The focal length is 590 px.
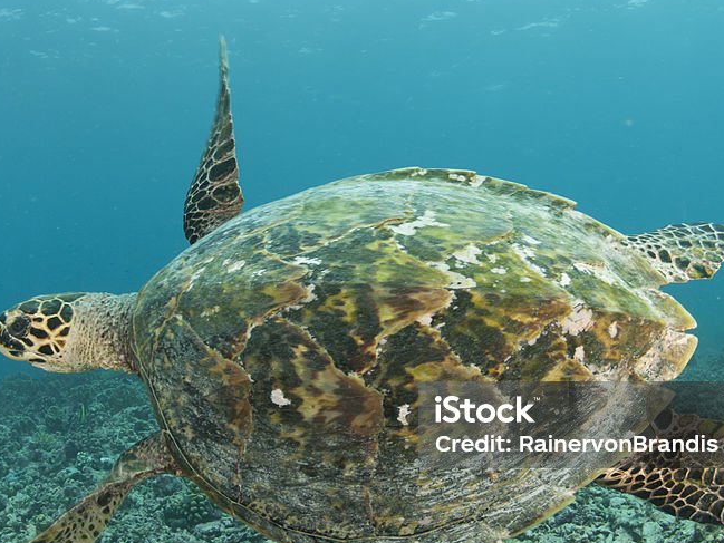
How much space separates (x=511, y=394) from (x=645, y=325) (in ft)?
2.26

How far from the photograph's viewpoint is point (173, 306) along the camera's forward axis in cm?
285

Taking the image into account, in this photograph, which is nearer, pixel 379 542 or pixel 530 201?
pixel 379 542

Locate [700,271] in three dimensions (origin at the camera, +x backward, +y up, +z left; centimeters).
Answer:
(-342, -1, -183)

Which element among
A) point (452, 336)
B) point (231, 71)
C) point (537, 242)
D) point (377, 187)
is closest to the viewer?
point (452, 336)

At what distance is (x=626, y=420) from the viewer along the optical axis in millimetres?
2618

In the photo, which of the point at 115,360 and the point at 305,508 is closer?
the point at 305,508

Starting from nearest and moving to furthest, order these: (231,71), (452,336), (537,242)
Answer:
(452,336) → (537,242) → (231,71)

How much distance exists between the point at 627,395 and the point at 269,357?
150cm

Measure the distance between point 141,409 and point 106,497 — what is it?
6717 millimetres

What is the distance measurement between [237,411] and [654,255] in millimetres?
2450

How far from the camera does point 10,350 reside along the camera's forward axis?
138 inches

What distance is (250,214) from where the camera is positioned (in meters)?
3.43

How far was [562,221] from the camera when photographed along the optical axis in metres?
3.22

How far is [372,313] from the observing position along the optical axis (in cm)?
236

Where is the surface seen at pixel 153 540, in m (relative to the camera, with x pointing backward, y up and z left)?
(-4.95, -2.36, 1.83)

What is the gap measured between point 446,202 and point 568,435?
1249 mm

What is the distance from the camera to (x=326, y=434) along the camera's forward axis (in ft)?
7.80

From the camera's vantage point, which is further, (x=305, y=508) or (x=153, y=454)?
(x=153, y=454)

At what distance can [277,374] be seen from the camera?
2415mm

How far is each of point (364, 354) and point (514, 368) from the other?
23.1 inches

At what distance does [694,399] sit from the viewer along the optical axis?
2.92 m

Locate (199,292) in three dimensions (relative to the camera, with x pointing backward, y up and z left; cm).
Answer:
(-275, -10, 78)
